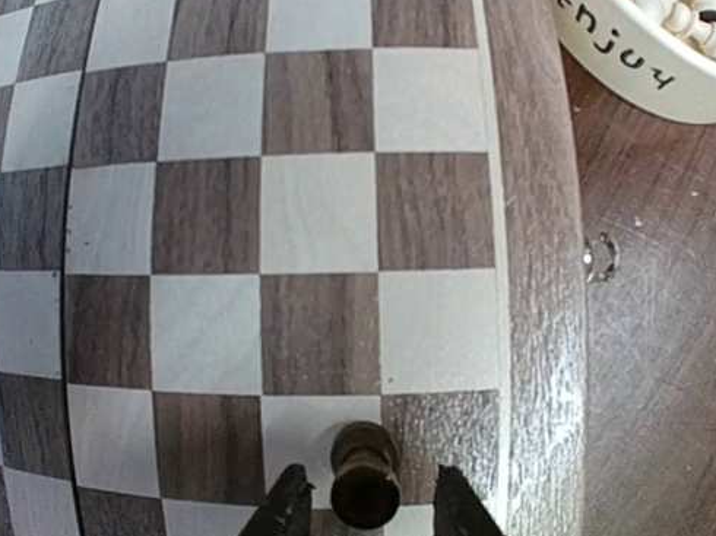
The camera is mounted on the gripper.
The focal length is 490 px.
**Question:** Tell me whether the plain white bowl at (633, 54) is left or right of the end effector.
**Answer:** right

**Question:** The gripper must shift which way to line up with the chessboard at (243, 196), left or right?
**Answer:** left

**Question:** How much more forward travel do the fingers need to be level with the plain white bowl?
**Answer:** about 3.1 inches

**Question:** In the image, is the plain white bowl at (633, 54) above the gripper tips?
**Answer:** yes

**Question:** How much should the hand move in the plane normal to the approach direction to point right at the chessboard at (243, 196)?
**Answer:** 1.3 inches to the left and 1.7 inches up

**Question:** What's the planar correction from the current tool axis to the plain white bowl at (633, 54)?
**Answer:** 3.1 inches to the right and 3.3 inches up

